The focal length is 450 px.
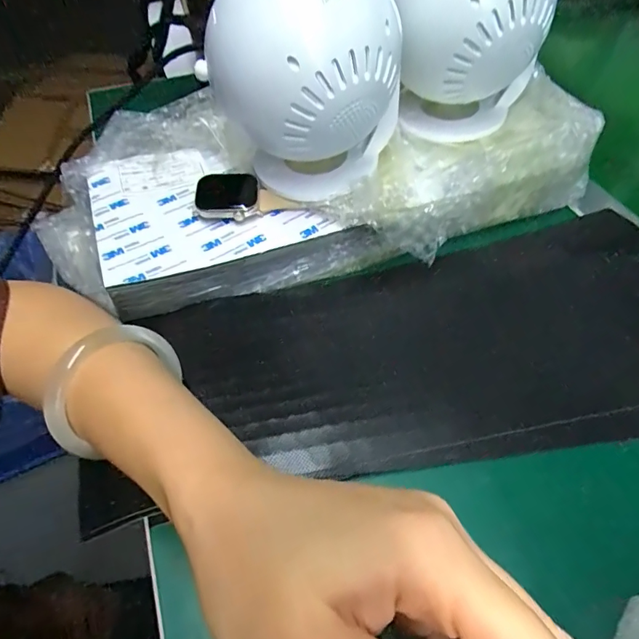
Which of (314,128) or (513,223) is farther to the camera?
(513,223)

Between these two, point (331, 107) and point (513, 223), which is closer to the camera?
point (331, 107)

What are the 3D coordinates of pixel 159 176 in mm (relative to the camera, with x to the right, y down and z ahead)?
(-114, -102, 320)

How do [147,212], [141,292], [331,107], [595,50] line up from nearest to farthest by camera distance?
[331,107]
[141,292]
[147,212]
[595,50]

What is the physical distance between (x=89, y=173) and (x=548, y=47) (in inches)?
30.17

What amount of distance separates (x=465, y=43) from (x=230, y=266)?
0.19 meters

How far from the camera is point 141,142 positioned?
33.0 centimetres

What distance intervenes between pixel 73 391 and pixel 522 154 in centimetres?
29.8

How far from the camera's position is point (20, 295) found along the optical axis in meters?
0.24

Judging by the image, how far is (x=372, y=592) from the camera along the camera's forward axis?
103 mm

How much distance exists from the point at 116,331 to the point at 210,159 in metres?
0.18

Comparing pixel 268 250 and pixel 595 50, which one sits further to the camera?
pixel 595 50

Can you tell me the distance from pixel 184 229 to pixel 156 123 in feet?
0.32

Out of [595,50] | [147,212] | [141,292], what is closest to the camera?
[141,292]

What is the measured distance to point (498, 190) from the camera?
0.31 metres

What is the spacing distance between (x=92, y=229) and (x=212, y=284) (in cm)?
8.7

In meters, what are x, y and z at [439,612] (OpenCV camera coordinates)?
(0.026, 0.064, 0.099)

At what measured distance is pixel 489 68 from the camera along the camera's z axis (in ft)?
0.91

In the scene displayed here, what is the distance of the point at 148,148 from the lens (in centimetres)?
33.2

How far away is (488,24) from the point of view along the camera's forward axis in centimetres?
25.7

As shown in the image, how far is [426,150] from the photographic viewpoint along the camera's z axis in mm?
330

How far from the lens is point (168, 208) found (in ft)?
1.00

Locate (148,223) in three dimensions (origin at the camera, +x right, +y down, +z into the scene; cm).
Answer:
(-11.3, -6.4, 29.6)
